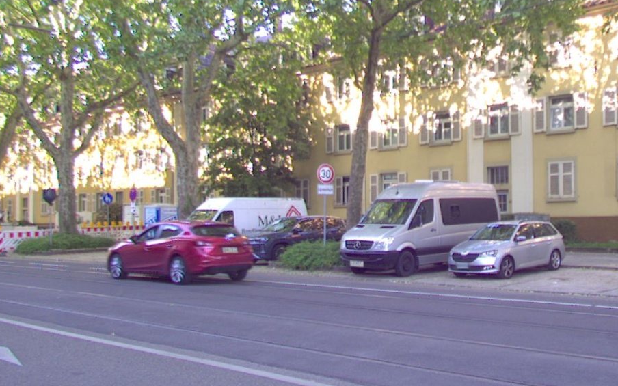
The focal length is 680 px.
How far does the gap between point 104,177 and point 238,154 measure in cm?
2122

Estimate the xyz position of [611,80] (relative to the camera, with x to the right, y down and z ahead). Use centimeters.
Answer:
(1269, -464, 2712)

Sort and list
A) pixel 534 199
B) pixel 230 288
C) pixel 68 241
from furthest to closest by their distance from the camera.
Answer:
pixel 68 241 → pixel 534 199 → pixel 230 288

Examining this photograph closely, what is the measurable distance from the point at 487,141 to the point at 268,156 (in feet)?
43.2

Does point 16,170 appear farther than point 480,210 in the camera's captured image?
Yes

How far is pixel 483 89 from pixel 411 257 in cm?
1600

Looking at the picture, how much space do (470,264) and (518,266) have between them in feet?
5.19

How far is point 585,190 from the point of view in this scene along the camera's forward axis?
27.9 meters

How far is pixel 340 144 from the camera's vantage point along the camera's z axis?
39618mm

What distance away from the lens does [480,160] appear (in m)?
31.9

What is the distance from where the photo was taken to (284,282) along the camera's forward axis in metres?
17.3

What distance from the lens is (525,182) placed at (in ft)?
98.3

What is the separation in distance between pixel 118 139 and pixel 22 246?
2129 centimetres

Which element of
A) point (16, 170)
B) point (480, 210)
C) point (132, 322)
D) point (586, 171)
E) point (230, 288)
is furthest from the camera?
point (16, 170)

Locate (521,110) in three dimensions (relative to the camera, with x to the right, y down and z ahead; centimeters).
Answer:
(974, -372, 3025)

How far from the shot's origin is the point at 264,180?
126 ft

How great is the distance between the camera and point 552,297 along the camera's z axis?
12.9 m

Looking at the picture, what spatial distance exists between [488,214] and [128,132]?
40238 mm

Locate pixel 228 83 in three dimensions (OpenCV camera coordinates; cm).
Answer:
(-436, -600, 4000)

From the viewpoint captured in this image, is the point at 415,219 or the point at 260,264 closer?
the point at 260,264

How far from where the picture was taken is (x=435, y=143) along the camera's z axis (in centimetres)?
3441

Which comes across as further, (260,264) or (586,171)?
(586,171)

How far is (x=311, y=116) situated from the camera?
41.0 m
